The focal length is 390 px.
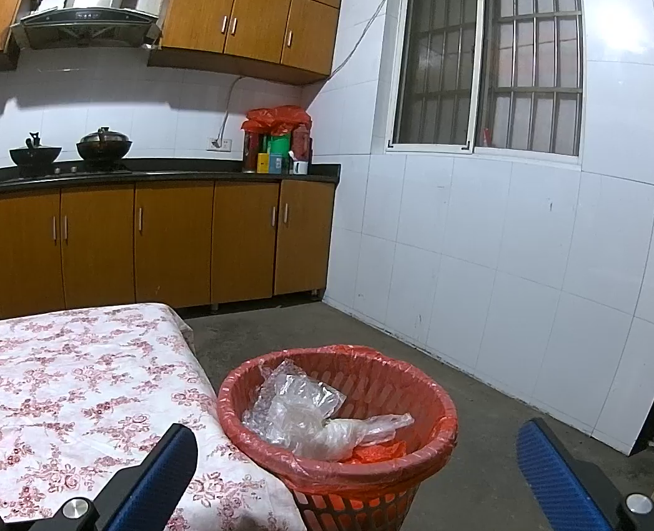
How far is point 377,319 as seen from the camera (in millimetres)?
2078

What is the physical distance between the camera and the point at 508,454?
1021 mm

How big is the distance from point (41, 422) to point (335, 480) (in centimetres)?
29.7

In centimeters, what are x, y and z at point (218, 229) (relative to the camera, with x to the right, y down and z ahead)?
(-56.4, -19.4, 195.7)

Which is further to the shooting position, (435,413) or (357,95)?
(357,95)

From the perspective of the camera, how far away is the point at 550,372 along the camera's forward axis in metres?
1.269

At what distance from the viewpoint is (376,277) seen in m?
2.072

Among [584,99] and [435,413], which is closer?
[435,413]

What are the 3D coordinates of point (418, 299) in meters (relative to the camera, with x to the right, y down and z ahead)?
(0.446, 0.164, 1.835)

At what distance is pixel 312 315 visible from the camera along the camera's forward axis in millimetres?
2255

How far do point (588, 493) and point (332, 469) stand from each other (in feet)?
0.812

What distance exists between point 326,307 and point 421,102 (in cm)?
138.2

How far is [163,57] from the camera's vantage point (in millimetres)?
1868

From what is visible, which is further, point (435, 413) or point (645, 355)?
point (645, 355)

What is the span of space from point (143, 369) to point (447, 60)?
2110 mm

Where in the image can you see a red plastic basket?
(358, 508)

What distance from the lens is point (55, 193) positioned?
4.663 ft

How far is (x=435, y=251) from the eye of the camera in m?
1.740
